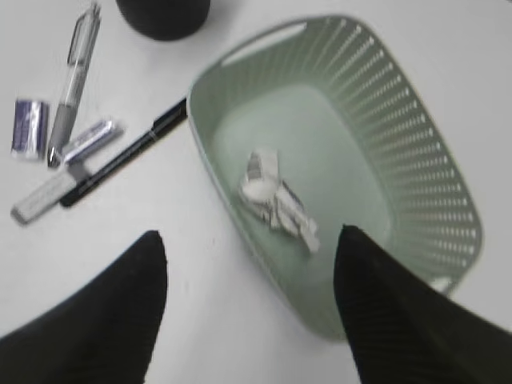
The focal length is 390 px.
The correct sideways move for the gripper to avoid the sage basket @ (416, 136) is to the left.
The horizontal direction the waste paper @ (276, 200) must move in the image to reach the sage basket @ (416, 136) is right.
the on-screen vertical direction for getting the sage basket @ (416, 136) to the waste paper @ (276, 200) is down
